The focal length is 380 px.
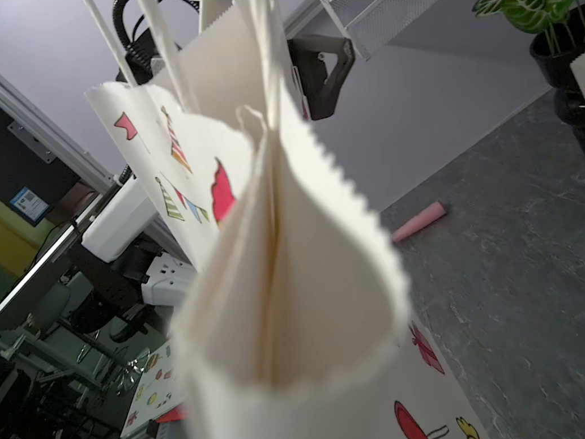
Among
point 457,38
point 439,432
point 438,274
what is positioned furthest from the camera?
point 457,38

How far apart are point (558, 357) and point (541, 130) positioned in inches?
14.57

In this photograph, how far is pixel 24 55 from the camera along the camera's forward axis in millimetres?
680

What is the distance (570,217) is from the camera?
51.9cm

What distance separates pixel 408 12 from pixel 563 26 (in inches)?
7.35

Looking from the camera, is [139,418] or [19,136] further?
[19,136]

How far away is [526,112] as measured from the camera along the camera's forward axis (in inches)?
27.16

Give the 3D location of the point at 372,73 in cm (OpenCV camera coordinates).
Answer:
(14.8, -25.6, 70.2)

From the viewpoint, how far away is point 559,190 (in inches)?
21.77

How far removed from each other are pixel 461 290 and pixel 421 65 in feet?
1.255

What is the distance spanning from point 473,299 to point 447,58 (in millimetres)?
407

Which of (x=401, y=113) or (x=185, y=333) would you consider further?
(x=401, y=113)

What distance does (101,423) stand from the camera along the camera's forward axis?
2649mm

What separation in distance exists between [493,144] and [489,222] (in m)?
0.176

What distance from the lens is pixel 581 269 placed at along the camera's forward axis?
0.471 meters

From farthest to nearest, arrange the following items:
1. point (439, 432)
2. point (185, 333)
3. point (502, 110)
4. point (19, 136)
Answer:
point (19, 136) → point (502, 110) → point (439, 432) → point (185, 333)

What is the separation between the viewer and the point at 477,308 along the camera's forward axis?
52.9cm

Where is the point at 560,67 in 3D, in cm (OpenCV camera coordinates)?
(31.7, -16.9, 45.6)

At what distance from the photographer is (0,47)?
67.0 cm

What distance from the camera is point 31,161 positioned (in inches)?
33.32

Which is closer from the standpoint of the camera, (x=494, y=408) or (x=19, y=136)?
(x=494, y=408)

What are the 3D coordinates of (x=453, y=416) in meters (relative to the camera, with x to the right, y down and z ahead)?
(0.047, 0.053, 0.119)

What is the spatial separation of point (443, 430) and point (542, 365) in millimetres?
443
